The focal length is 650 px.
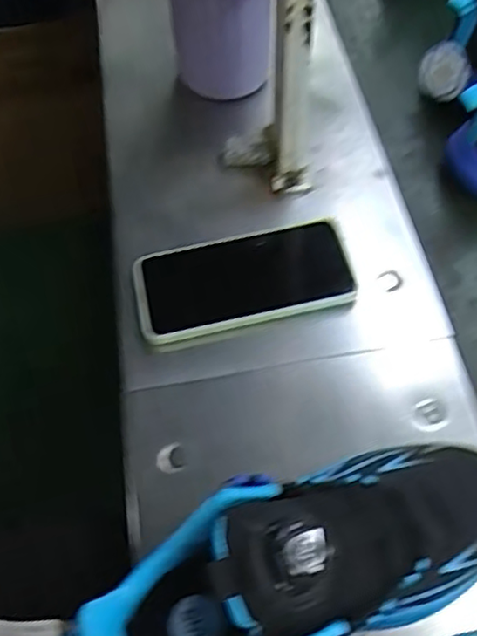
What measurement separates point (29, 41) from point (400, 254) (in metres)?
0.71

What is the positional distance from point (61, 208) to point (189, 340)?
3.282ft

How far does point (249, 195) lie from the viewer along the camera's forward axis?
543 mm

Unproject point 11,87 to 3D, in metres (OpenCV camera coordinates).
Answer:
(-0.359, -0.367, 1.035)

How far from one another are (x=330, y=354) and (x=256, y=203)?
14.9 centimetres

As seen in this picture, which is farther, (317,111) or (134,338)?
(317,111)

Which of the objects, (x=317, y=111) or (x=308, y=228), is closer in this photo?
(x=308, y=228)

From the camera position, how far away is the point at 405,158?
1.943ft

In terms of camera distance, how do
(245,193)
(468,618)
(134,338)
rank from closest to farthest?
(468,618)
(134,338)
(245,193)

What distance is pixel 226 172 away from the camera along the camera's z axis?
1.821ft

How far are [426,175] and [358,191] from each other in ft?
0.28

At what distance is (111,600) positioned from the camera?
30.0 cm

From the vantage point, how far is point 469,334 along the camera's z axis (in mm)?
500

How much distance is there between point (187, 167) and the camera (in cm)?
57.5

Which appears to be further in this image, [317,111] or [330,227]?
[317,111]

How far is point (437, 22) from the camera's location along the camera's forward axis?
0.75 metres

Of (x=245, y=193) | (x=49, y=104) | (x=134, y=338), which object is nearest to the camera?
(x=134, y=338)

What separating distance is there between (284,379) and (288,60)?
226 millimetres

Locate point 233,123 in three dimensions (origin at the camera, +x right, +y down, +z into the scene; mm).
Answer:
(-4, -177, 585)

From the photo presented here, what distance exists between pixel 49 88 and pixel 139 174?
54.5cm

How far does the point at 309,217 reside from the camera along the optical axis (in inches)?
20.71

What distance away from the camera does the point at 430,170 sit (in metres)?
0.59

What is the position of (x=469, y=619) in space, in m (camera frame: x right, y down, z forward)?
(0.134, 0.173, 0.380)
